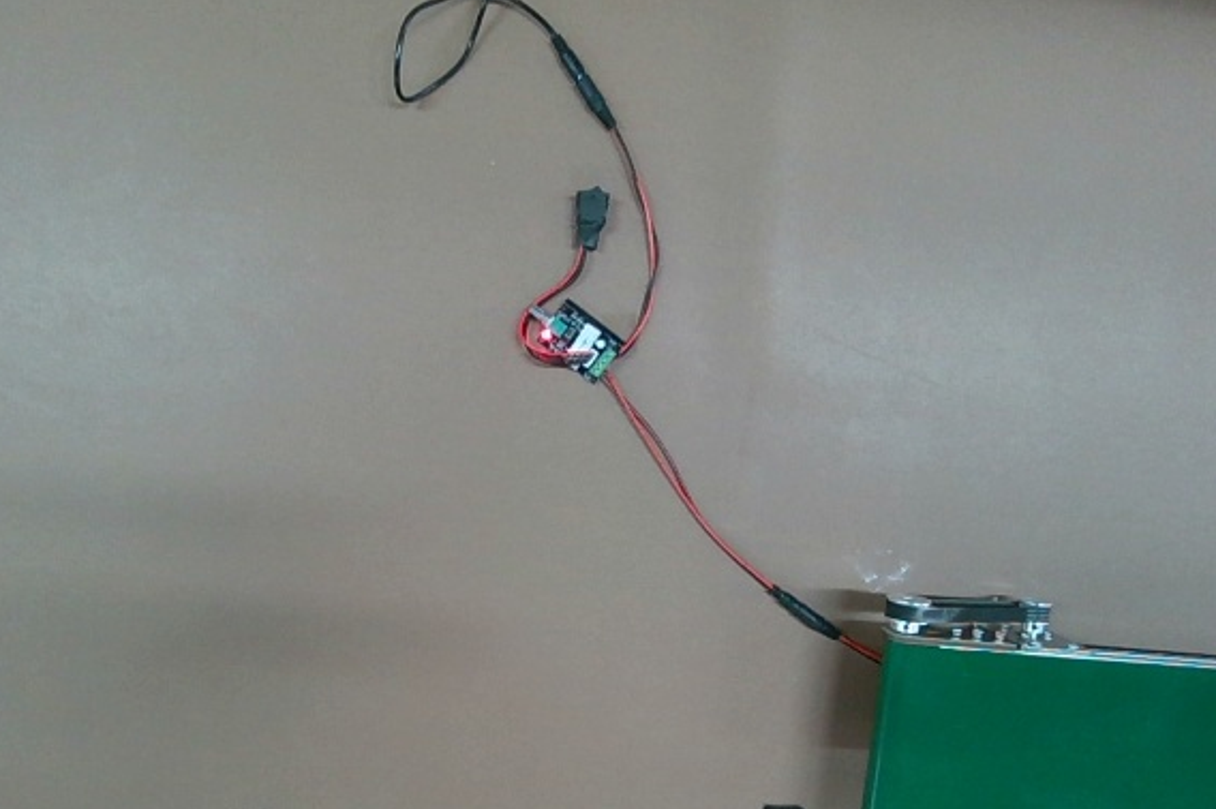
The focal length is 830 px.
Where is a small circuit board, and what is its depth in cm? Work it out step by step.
Position in the image: (583, 339)
Opposite edges: (548, 318), (608, 363)
Size in the image = sqrt((608 - 548)**2 + (363 - 318)**2) = 75 px
Real size ~ 5.0 cm
Depth = focal length * real size / size in the image = 830 * 5.0 / 75 = 55.3 cm
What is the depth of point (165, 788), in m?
0.60
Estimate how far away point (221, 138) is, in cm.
54.0
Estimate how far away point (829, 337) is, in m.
0.56
